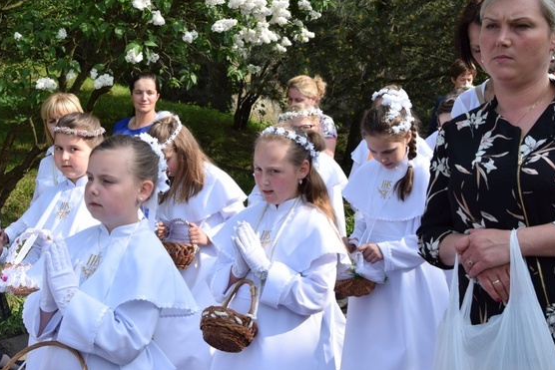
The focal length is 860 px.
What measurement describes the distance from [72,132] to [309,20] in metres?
6.55

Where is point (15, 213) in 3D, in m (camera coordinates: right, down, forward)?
(-3.39, 0.37, 11.04)

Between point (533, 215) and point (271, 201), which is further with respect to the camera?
point (271, 201)

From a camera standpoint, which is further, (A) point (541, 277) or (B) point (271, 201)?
(B) point (271, 201)

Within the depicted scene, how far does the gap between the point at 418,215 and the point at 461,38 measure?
1.42 meters

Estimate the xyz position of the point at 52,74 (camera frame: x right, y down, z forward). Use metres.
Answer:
(-2.24, -1.10, 8.47)

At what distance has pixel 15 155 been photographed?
13.4 m

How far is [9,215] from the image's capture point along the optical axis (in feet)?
35.7

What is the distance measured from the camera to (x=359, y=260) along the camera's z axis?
15.8 ft

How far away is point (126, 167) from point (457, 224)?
61.2 inches

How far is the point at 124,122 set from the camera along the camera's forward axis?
289 inches

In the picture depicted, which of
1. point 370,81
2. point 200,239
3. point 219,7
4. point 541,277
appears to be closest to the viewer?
point 541,277

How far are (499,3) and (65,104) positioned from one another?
4.34 m

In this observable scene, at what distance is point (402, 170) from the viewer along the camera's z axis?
531cm

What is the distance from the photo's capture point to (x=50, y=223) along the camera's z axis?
17.5 ft

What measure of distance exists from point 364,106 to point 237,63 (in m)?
4.05

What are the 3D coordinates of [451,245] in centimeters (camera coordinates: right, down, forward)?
(55, 19, 271)

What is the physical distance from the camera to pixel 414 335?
17.0 feet

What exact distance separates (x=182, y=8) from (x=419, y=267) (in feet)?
14.4

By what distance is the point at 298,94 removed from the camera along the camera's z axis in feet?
24.4

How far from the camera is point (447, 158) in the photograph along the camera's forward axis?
9.23 feet

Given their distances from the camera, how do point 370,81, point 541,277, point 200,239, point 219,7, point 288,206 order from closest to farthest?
point 541,277 → point 288,206 → point 200,239 → point 219,7 → point 370,81

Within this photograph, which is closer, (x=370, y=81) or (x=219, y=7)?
(x=219, y=7)
